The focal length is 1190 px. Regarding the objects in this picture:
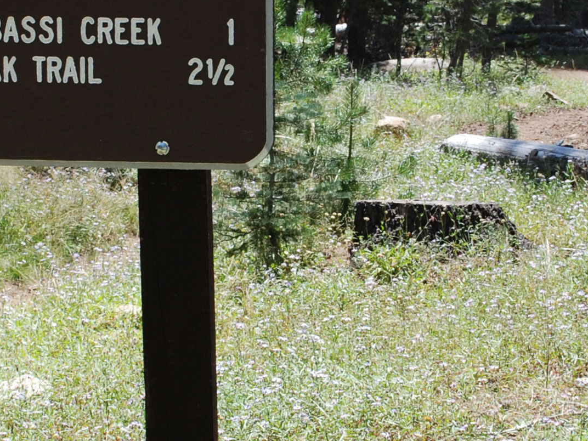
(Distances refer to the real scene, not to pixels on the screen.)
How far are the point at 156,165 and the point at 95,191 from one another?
887 cm

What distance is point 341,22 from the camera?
37.5m

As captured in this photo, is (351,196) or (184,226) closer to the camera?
(184,226)

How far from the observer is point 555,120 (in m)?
19.6

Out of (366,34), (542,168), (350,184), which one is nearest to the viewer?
(350,184)

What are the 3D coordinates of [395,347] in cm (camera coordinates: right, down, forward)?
(51, 64, 596)

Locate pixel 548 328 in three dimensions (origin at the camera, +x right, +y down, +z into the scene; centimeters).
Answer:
(131, 56, 604)

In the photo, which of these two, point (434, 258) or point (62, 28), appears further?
point (434, 258)

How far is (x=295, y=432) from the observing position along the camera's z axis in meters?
4.76

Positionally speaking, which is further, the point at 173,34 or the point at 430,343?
the point at 430,343

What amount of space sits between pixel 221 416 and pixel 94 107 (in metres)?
2.44

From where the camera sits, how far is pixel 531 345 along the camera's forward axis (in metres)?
5.81

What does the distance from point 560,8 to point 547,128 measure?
1386 inches

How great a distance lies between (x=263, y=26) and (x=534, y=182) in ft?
31.5

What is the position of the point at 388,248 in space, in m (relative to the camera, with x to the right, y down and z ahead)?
(0.67, 0.20, 8.36)

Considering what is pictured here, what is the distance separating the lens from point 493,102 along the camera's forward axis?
21.1m

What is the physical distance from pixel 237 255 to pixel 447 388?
13.0 ft

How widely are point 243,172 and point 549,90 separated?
1693cm

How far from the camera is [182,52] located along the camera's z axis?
9.25 ft

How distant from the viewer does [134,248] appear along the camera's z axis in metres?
10.4

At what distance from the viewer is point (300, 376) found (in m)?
5.41

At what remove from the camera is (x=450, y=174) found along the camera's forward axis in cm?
1243

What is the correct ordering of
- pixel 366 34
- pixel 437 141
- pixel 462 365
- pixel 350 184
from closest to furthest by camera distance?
pixel 462 365, pixel 350 184, pixel 437 141, pixel 366 34
